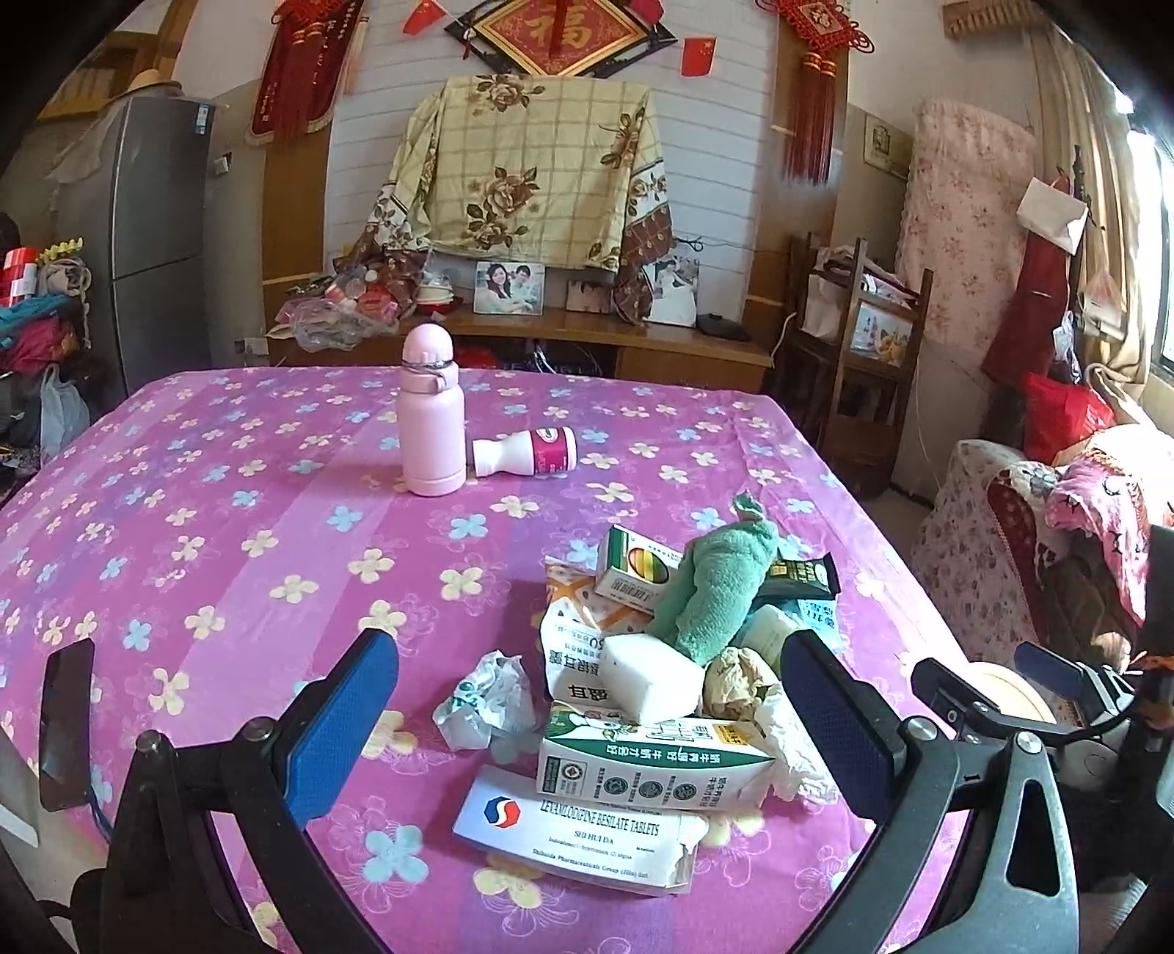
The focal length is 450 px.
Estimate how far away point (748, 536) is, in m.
0.283
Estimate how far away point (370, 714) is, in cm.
9.0
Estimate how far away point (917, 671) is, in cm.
15.1
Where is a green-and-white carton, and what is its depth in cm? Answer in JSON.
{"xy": [682, 763], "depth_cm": 18.7}
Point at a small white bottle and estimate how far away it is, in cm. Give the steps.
Location: (527, 452)
Edge pixels: (473, 457), (576, 449)
Span in the image = sqrt((576 - 473)**2 + (457 - 449)**2) = 103 px
Real span ~ 11.0 cm
Distance = focal length * real span / span in the image = 450 * 11.0 / 103 = 48.1 cm
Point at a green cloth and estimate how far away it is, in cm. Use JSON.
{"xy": [703, 607], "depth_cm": 26.3}
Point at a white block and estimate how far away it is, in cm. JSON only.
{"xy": [646, 677], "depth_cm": 22.4}
